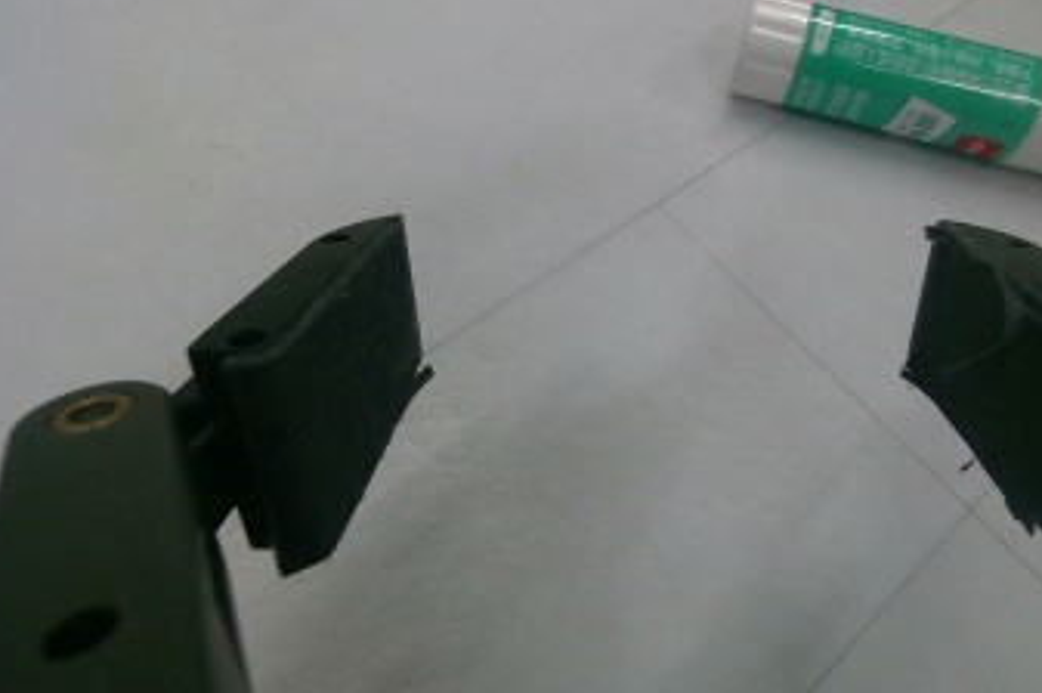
Q: Please tell me how long the green label is. Roughly is fine. Don't use digits.
A: two inches
Q: Estimate how far from the lens the green label is. Roughly is fine. Don't use digits.
A: six inches
